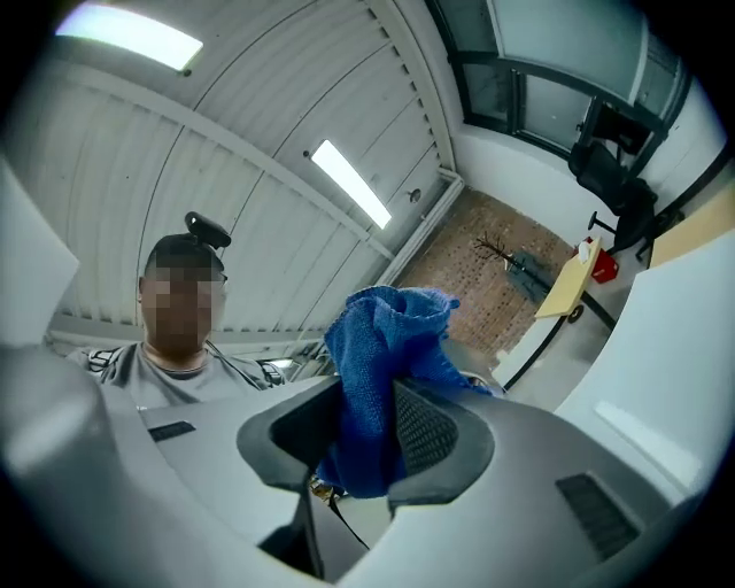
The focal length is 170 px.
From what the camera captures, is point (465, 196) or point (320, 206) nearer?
point (320, 206)

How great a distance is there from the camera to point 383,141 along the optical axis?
1.666 m

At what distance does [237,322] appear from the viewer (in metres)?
1.950

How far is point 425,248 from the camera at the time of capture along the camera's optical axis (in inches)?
117.91

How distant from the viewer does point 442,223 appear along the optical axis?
9.438 ft

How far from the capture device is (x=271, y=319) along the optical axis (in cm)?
234.3

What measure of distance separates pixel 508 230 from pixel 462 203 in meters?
0.941

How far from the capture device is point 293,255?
1.957 m

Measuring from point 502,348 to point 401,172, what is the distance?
9.685 feet

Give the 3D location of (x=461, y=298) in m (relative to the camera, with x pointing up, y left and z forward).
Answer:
(-0.093, -1.567, 2.565)

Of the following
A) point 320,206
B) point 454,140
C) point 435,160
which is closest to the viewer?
point 320,206

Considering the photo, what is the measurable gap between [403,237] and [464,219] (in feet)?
3.778

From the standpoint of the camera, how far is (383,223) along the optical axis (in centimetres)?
201.5

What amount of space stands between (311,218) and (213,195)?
3.299ft

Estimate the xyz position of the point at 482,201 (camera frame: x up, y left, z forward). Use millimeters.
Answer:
(1605, -2120, 2518)

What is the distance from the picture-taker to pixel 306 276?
2281 mm

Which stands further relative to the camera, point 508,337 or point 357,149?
point 508,337
